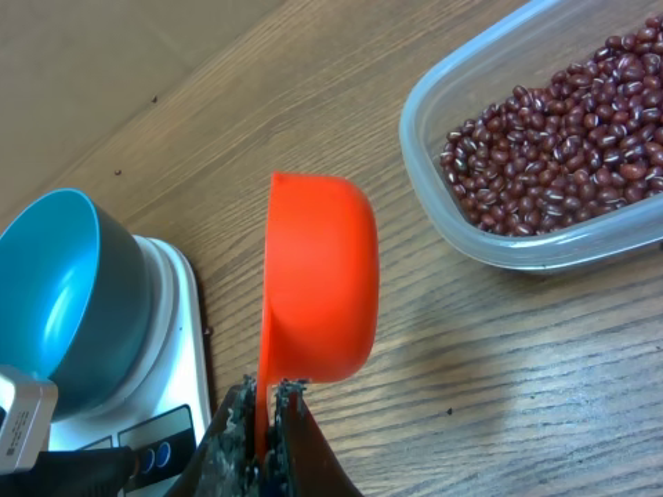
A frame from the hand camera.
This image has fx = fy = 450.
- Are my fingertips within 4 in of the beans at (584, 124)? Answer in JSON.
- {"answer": false}
